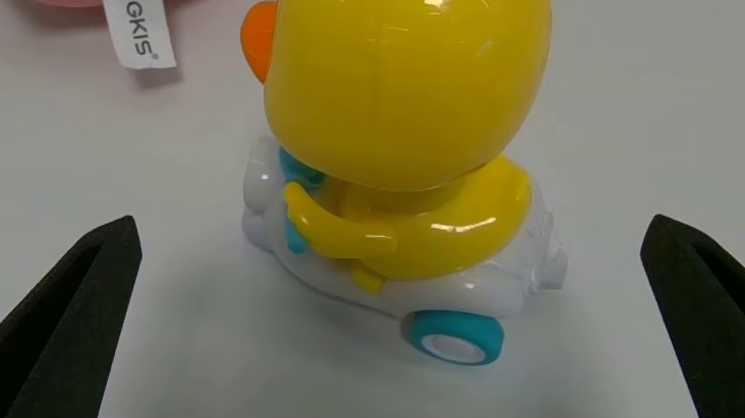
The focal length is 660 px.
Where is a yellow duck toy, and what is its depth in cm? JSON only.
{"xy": [396, 44], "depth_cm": 10.5}
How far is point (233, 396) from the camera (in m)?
0.193
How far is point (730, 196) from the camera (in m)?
0.205
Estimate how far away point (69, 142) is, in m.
0.247
